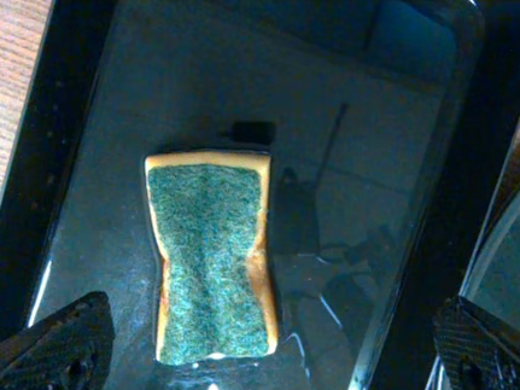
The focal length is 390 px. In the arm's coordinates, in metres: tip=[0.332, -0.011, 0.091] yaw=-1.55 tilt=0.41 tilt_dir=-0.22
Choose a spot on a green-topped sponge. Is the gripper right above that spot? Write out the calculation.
Green-topped sponge: pixel (212, 255)
Where the gripper would land: (256, 245)
Offset right in the picture: about -0.018 m
Offset up in the picture: about -0.004 m
Picture right, in the arm's axes = (cos(yaw), sin(yaw)) = (cos(-1.55), sin(-1.55)) = (0.021, -1.000)
Picture up, in the arm's axes = (-sin(yaw), cos(yaw)) = (1.000, 0.021)
Move = offset right * picture right + offset up * picture up = -0.018 * (0.021, -1.000) + (-0.004) * (1.000, 0.021) = (-0.004, 0.018) m
Target = tip + move = (0.332, -0.011) + (-0.004, 0.018) = (0.328, 0.007) m
Length of the move = sqrt((-0.004)^2 + 0.018^2) = 0.018 m
Lined up (within 0.02 m)? 0.018 < 0.02, so yes
